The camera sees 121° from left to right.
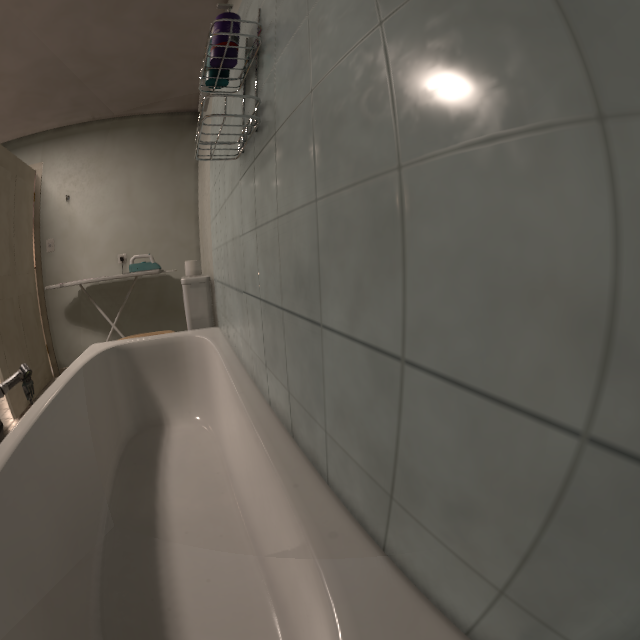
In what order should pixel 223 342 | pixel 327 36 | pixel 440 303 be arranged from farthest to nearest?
pixel 223 342 > pixel 327 36 > pixel 440 303

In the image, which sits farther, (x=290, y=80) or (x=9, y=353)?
(x=9, y=353)

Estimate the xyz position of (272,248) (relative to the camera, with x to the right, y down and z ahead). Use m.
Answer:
(-0.082, -0.124, 0.512)

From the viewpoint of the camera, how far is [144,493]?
2.769 ft

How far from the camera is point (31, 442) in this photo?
1.540 ft

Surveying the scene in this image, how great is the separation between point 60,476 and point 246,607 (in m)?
0.610

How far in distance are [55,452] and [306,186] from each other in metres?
0.939

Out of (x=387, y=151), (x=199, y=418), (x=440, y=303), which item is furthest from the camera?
(x=199, y=418)

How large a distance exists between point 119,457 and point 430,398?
1335 millimetres

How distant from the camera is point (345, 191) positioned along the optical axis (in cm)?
27.6

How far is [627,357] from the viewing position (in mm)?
82

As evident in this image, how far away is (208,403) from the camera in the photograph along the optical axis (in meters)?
1.355

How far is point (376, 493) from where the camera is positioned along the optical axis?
29.1 cm

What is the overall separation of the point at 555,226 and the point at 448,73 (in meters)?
0.122

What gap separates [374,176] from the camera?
23.2cm

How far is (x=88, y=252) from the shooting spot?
215.2 cm

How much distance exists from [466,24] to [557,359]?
0.678ft

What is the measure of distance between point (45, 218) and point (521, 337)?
10.825 ft

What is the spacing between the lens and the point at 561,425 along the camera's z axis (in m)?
0.114

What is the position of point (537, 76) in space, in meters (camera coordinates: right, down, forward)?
(0.110, -0.123, 0.090)

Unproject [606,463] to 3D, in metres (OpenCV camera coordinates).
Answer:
(0.137, 0.069, 0.087)

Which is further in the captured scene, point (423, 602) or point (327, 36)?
point (327, 36)

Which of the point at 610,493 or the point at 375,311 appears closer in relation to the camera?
the point at 610,493
